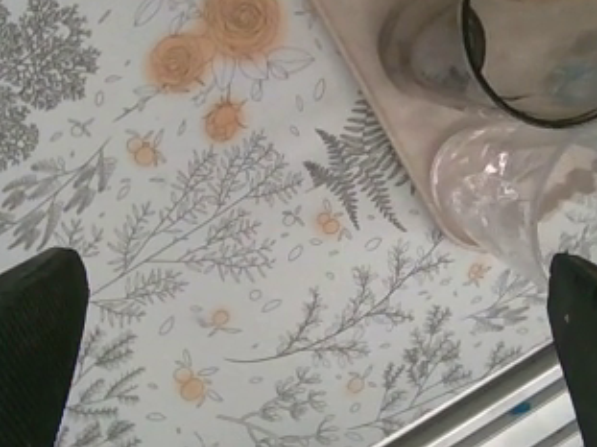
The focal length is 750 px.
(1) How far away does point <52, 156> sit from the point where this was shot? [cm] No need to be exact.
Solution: 39 centimetres.
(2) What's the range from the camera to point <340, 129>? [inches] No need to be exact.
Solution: 16 inches.
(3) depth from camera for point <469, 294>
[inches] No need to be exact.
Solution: 18 inches.
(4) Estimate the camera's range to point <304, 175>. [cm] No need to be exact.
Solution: 42 centimetres.
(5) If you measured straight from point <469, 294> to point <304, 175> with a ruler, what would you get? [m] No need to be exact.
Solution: 0.12 metres.
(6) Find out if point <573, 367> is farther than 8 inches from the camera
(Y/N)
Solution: N.
